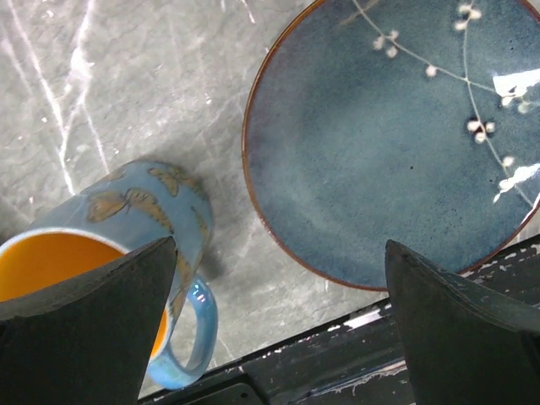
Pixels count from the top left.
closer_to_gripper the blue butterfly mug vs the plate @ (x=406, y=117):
blue butterfly mug
